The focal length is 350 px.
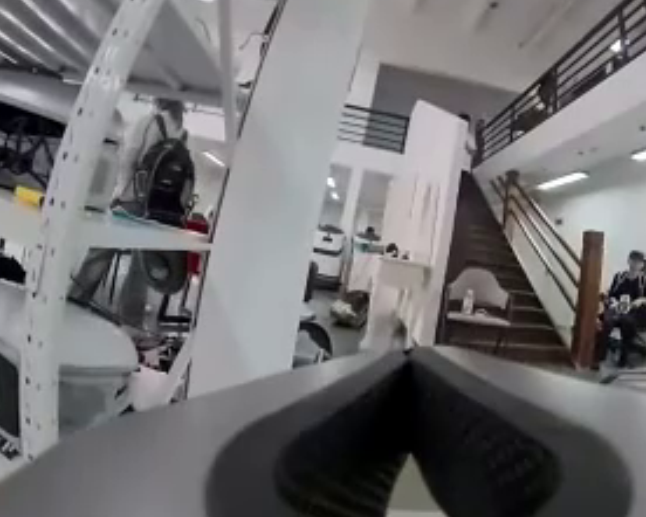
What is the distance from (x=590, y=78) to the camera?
2.741m

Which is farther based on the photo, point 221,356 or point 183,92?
point 183,92

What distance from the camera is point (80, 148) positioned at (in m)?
0.401

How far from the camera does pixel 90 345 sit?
61.2cm

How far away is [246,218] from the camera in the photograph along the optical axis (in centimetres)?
82.4

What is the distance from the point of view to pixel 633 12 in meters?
1.979

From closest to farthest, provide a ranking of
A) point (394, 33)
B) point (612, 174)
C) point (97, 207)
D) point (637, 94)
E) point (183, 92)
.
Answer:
point (97, 207) → point (183, 92) → point (637, 94) → point (612, 174) → point (394, 33)

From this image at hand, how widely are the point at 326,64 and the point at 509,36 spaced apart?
6736 millimetres

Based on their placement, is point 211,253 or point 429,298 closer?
point 211,253

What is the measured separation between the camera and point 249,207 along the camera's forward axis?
82.3 cm

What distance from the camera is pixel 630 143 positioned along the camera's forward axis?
2870mm

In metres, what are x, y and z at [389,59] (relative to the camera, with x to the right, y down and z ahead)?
(1.129, -3.604, 5.660)

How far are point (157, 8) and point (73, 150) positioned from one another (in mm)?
231

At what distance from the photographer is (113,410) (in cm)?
69.5

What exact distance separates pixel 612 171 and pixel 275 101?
4.625m

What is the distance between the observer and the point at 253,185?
2.694 ft

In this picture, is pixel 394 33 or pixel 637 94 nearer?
pixel 637 94

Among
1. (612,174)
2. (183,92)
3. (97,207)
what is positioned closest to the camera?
(97,207)

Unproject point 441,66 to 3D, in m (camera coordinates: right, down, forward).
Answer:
(2.099, -3.492, 5.556)

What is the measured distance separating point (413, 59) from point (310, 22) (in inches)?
232.95

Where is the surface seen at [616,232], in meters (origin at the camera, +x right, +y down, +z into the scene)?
(3.487, -0.153, 3.369)

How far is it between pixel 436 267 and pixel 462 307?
37.1 centimetres

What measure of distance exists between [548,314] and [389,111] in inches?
181.28
